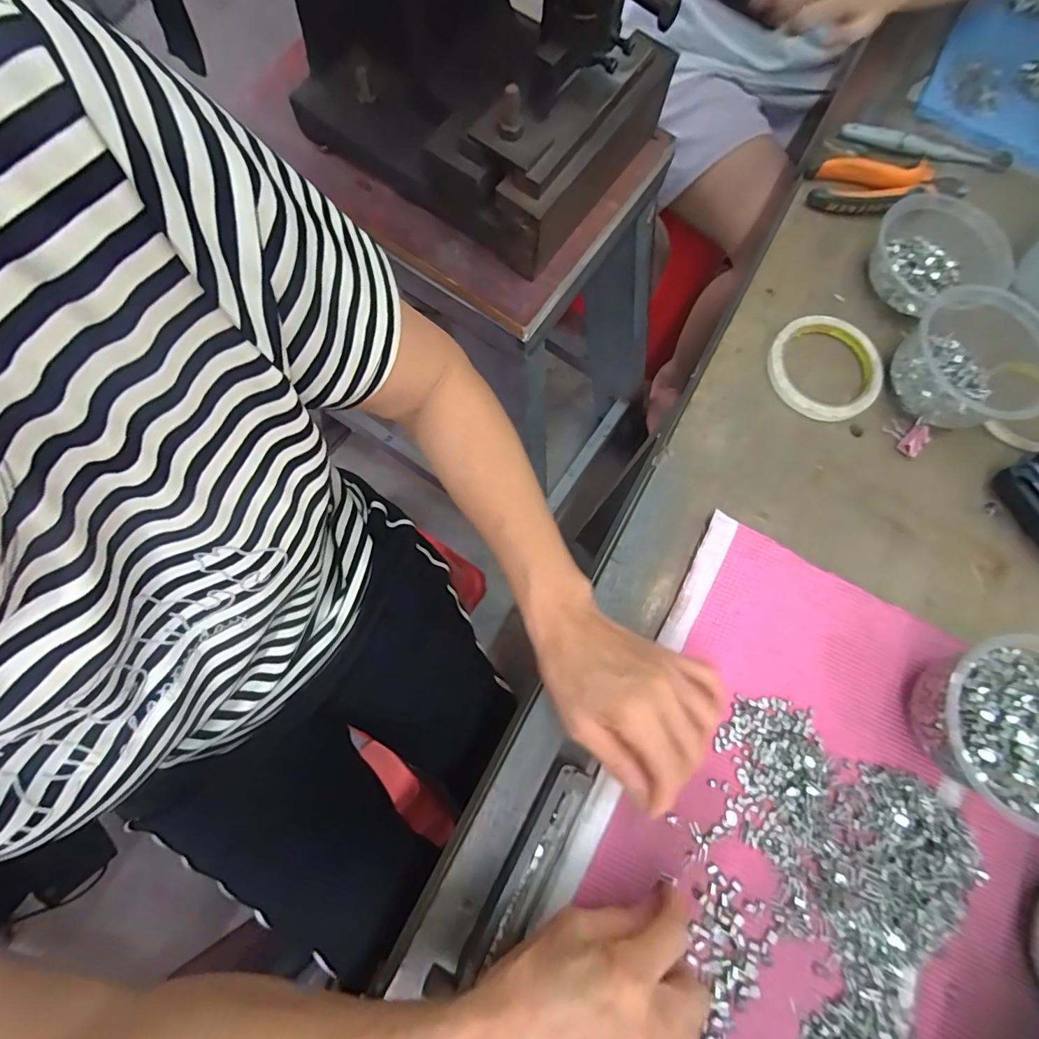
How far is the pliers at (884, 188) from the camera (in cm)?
48.1
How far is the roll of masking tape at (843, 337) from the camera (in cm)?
43.7
